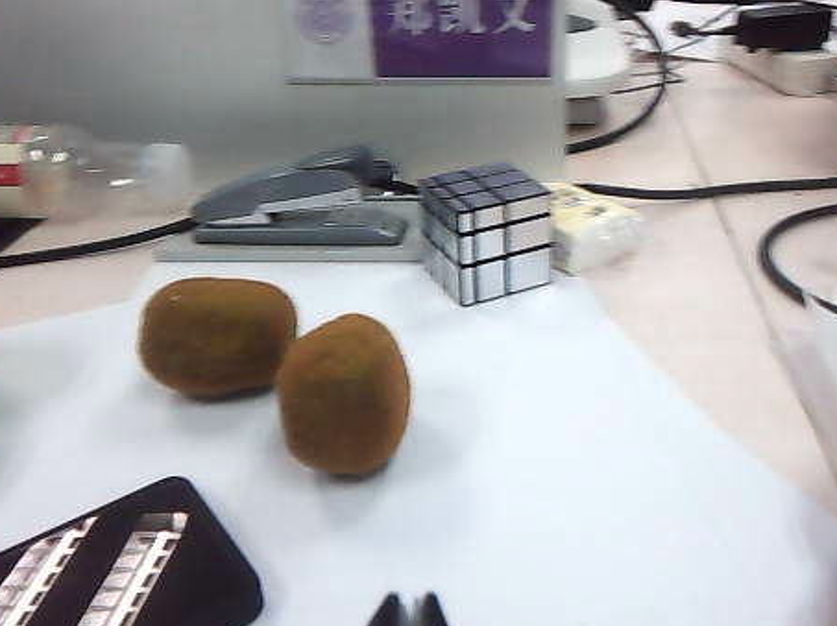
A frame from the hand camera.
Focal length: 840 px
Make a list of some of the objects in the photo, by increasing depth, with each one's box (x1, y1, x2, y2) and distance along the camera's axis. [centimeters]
1. brown kiwi fruit: [275, 314, 410, 475]; 31.7 cm
2. brown kiwi fruit: [139, 277, 297, 399]; 37.0 cm
3. gray stapler: [192, 146, 406, 247]; 52.2 cm
4. black power adapter: [734, 4, 831, 52]; 78.5 cm

